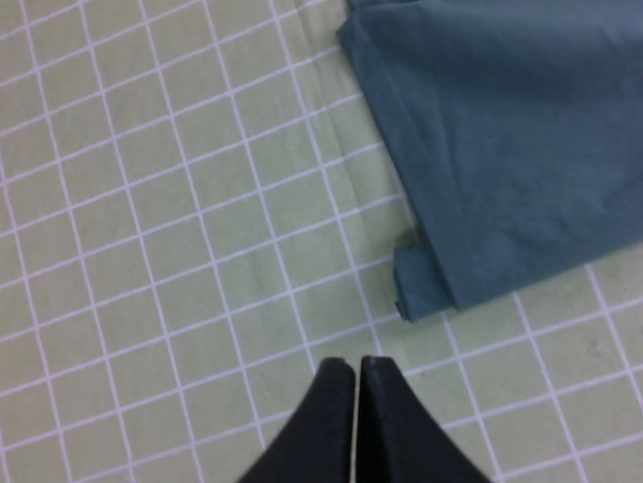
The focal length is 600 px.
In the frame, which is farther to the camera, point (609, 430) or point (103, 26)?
point (103, 26)

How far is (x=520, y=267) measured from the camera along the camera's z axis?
1.193 ft

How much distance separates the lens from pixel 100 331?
44.9 centimetres

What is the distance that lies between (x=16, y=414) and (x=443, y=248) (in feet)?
1.09

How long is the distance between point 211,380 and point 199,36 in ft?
0.84

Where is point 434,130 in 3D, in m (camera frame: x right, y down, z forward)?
(0.078, -0.076, 0.415)

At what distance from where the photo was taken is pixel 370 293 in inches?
16.14

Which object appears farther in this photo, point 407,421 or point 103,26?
point 103,26

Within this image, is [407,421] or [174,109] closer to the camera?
[407,421]

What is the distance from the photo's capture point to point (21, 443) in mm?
449

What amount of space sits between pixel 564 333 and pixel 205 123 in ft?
0.96

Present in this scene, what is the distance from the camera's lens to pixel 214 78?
1.507ft

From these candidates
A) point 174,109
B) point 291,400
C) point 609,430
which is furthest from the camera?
point 174,109

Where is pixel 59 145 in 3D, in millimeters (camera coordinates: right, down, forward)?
(-203, -74, 480)

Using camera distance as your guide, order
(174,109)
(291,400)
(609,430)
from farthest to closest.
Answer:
1. (174,109)
2. (291,400)
3. (609,430)

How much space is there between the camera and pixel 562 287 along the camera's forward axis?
0.38 meters

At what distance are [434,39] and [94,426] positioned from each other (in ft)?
1.19

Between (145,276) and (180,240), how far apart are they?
3.7 cm

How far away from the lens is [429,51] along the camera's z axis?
41.7 centimetres

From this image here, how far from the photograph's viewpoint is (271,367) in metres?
0.42

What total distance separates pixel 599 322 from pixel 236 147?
276mm

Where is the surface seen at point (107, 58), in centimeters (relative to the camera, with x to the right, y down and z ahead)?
(-16.7, -14.3, 48.2)

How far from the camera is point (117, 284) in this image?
45.2cm
